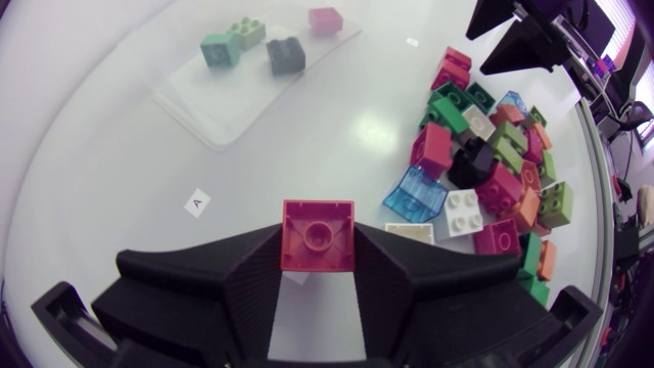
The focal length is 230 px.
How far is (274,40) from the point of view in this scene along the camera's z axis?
0.194m

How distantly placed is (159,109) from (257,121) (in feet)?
0.360

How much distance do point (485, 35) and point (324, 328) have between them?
504 mm

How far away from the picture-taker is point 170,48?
23.2 cm

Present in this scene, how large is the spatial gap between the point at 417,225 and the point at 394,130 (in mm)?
87

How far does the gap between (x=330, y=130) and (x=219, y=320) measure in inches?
6.23

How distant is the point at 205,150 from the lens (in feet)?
0.551

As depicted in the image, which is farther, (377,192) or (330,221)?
(377,192)

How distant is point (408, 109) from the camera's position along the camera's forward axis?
7.63 inches

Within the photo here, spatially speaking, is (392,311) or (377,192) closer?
(392,311)

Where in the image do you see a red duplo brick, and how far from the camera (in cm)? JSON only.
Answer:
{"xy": [318, 230], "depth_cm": 10.1}

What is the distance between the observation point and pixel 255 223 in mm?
146

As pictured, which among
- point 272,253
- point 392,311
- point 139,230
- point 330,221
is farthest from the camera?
point 139,230

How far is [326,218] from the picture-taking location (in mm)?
104

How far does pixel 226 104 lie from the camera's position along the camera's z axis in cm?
18.9

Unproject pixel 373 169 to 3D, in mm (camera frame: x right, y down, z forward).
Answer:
(41, 2, 166)

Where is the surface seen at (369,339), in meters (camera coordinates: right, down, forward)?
(0.019, 0.062, 0.065)

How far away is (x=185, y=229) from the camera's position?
0.140 m
